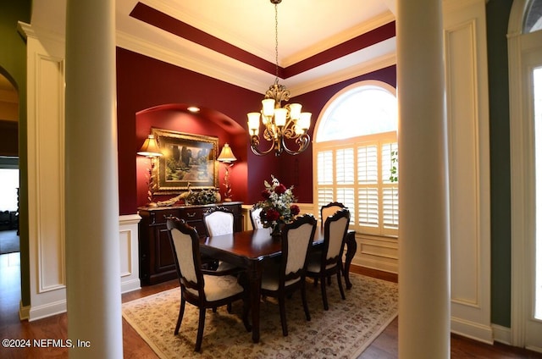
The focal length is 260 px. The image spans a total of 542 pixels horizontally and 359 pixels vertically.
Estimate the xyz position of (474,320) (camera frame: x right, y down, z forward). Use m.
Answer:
(1.77, 1.23, 2.26)

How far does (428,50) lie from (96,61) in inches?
66.8

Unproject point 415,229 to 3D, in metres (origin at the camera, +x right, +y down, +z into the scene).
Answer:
(0.73, 0.26, 1.32)

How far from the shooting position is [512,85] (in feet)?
7.15

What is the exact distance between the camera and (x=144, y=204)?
4.14 metres

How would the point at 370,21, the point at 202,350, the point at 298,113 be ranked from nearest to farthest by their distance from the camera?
1. the point at 202,350
2. the point at 298,113
3. the point at 370,21

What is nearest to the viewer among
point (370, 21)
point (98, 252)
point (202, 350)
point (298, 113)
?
point (98, 252)

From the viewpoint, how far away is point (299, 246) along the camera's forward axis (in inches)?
97.5

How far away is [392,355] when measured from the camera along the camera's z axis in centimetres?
206

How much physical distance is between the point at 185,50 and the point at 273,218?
9.07ft

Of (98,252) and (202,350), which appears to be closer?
(98,252)

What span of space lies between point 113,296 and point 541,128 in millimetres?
3296

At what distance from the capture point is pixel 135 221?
3438 mm

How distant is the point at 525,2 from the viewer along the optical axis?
7.02 feet

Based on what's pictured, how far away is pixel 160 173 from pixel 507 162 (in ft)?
14.3

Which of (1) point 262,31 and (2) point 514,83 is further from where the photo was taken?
(1) point 262,31

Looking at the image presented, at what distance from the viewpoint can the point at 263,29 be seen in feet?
11.9

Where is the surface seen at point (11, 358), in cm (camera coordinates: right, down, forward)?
(-205, 141, 204)

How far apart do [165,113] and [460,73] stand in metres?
4.06

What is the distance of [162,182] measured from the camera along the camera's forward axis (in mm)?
4293

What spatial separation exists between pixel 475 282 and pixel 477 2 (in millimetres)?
2440

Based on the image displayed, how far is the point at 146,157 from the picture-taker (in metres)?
4.19

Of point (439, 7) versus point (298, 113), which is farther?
point (298, 113)
